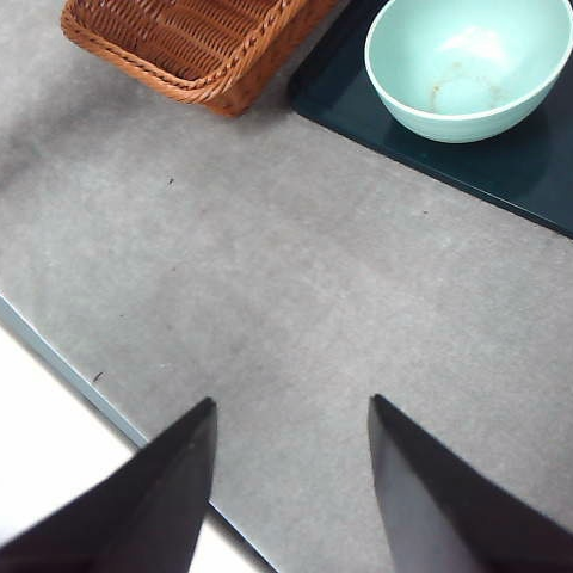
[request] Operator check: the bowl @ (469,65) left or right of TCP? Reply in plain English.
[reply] Measured against the claw, the bowl @ (469,65) lies right.
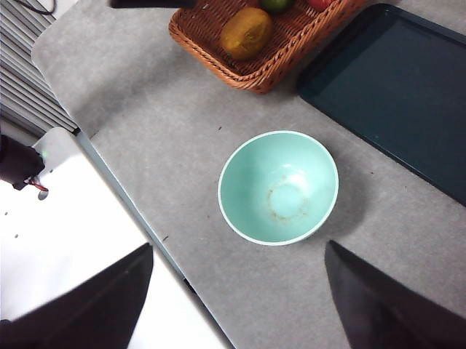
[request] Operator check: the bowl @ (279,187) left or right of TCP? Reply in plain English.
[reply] Measured against the claw, the bowl @ (279,187) lies right.
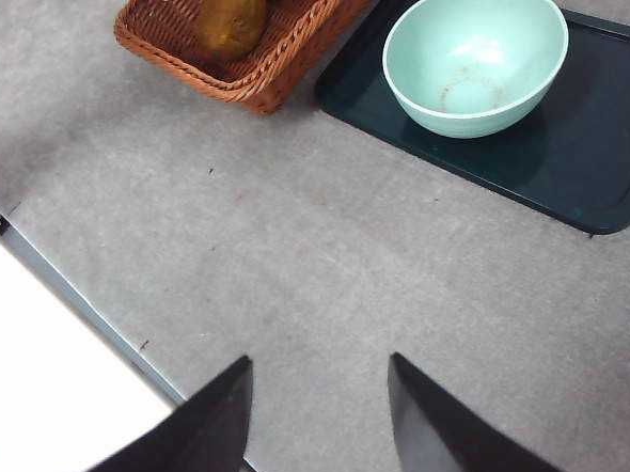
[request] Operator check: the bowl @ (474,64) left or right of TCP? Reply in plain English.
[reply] Measured against the claw, the bowl @ (474,64) lies right.
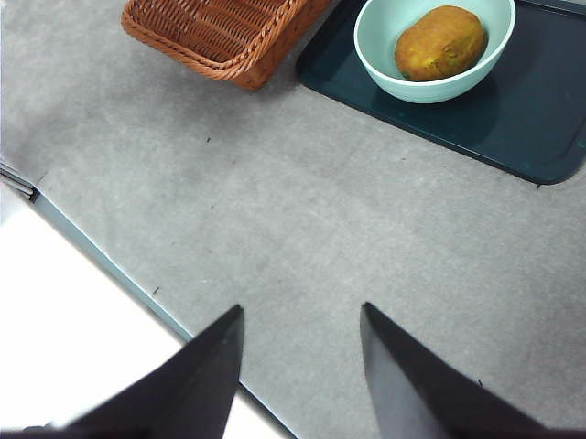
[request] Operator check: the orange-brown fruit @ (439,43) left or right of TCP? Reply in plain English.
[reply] Measured against the claw, the orange-brown fruit @ (439,43) lies right.
